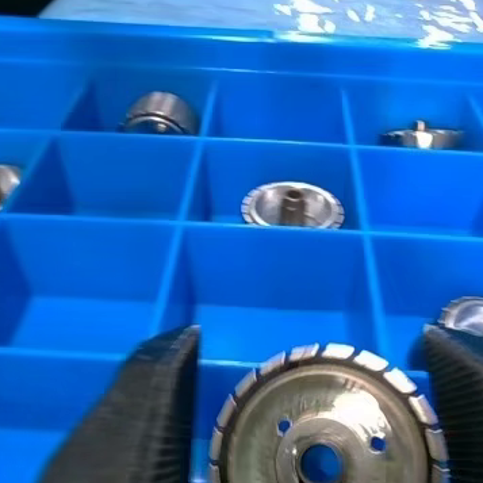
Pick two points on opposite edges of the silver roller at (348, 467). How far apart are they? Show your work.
True size ≈ 4.0 cm
Opposite edges: (211, 467), (445, 467)
Apparent size = 445 - 211 = 234 px
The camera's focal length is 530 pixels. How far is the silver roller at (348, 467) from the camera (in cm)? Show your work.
Distance = focal length * true size / apparent size = 530 * 4.0 / 234 = 9.1 cm
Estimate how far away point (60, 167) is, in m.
0.177
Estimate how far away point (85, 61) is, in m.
0.199
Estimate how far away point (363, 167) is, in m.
0.175
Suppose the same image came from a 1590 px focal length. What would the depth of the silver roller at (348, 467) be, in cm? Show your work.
Distance = focal length * true size / apparent size = 1590 * 4.0 / 234 = 27.2 cm
